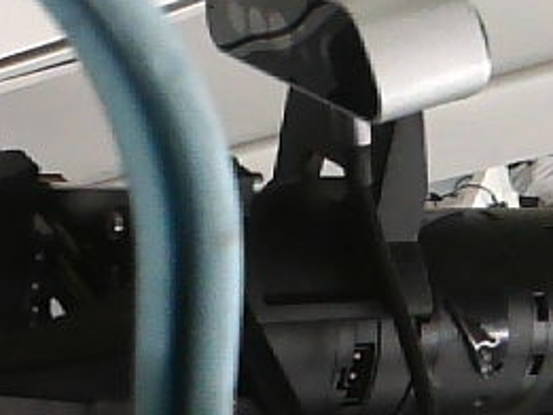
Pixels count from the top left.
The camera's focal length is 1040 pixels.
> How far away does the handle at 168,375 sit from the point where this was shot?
roughly 9.0 cm
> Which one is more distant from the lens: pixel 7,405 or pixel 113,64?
pixel 7,405
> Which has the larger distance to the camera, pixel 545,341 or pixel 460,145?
pixel 460,145
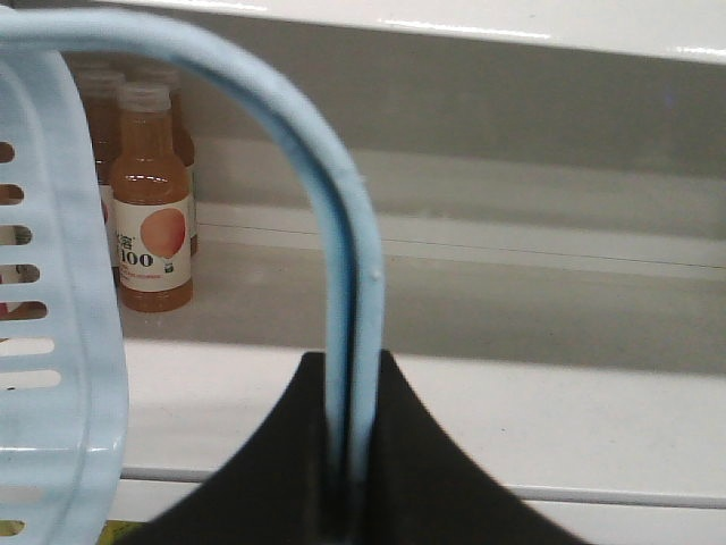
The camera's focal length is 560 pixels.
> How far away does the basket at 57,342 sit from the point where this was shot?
roughly 18.0 cm
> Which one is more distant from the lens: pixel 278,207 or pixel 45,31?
pixel 278,207
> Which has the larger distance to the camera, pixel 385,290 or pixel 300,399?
pixel 385,290
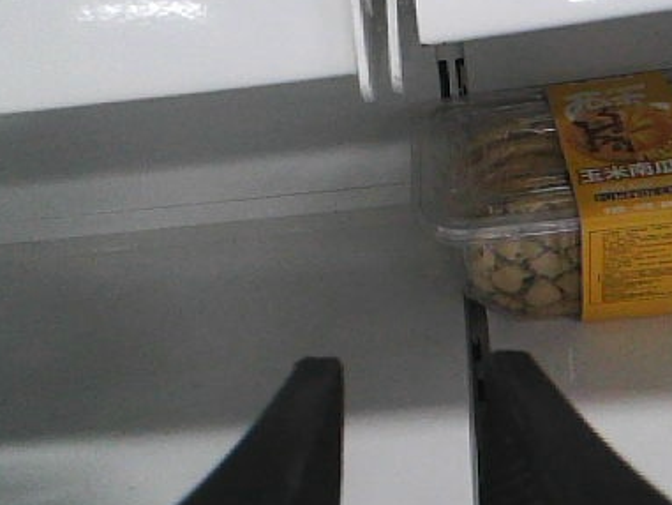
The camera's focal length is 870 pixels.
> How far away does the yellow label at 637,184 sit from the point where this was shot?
roughly 44.1 cm
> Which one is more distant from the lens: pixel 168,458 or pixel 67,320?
pixel 67,320
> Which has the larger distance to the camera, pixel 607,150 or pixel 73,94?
pixel 607,150
